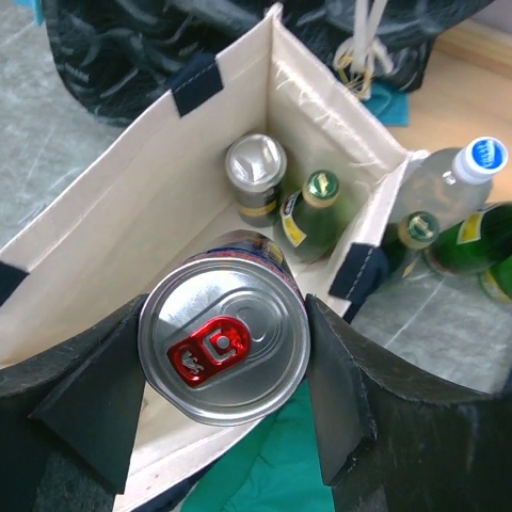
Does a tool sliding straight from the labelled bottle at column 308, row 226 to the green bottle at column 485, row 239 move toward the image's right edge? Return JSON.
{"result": "yes"}
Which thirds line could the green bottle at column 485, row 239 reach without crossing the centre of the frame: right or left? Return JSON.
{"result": "right"}
